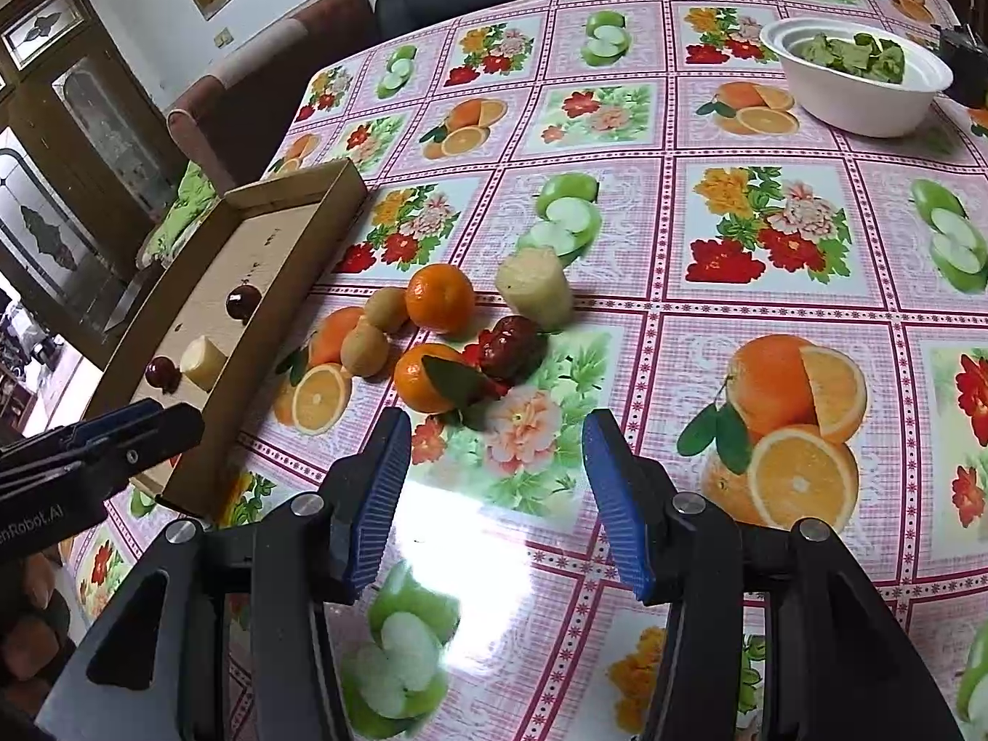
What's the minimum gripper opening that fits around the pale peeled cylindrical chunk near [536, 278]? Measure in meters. Around 0.030 m
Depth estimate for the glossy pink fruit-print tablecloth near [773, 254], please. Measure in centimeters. Around 19.5 cm
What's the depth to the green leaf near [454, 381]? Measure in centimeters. Around 18.9 cm
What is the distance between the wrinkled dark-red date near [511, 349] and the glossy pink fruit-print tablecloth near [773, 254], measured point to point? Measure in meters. Around 0.141 m
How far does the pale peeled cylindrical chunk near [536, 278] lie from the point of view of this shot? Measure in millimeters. Around 202 mm
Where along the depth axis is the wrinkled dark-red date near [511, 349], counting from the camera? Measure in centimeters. Around 20.1 cm
